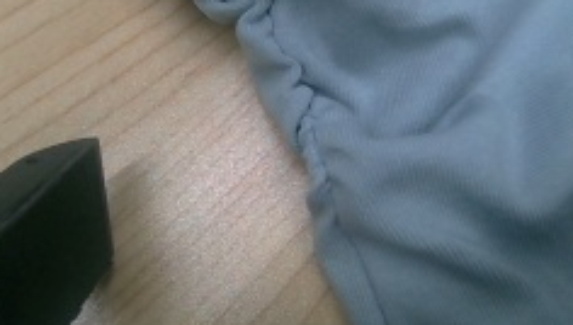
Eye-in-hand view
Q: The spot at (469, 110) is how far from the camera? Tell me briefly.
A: Seen from the camera, the spot at (469, 110) lies at a depth of 87 millimetres.
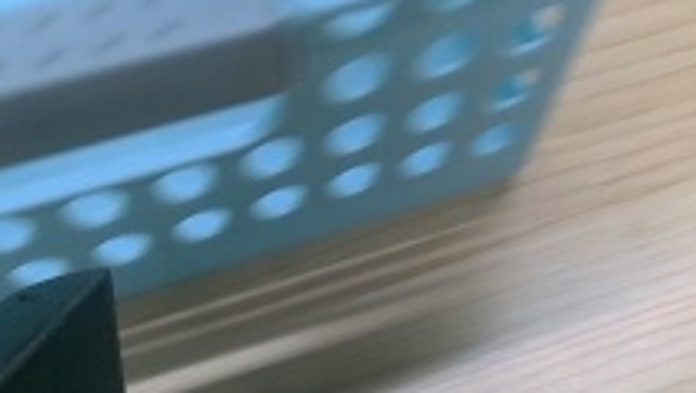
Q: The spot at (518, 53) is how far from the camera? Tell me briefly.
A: Seen from the camera, the spot at (518, 53) lies at a depth of 121 millimetres.
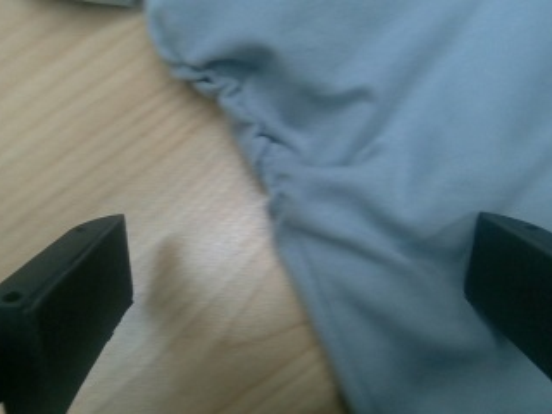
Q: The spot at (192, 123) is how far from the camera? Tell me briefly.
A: Seen from the camera, the spot at (192, 123) lies at a depth of 122 millimetres.
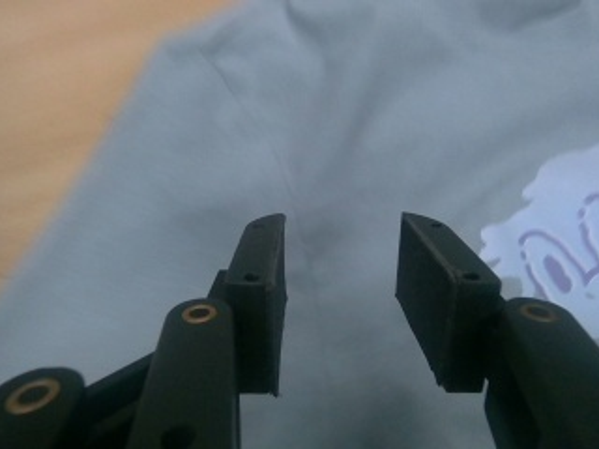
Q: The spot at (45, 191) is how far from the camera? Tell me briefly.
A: Seen from the camera, the spot at (45, 191) lies at a depth of 157 millimetres.
